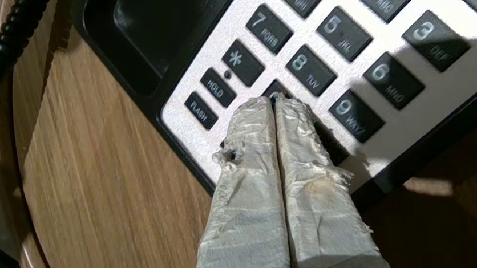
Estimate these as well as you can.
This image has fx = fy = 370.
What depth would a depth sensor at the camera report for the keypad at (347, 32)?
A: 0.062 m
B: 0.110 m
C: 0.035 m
B
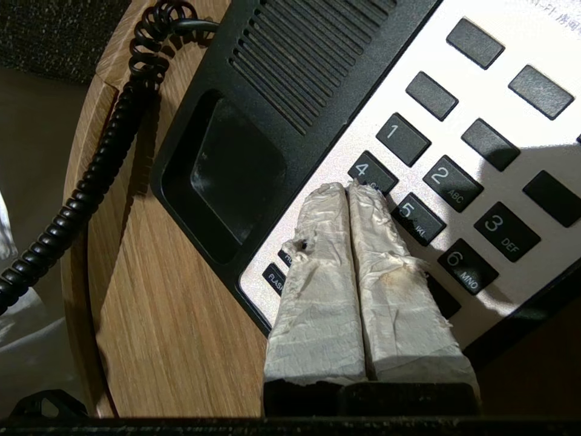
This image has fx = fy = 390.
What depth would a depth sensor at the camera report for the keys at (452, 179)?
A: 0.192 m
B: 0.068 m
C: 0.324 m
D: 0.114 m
D
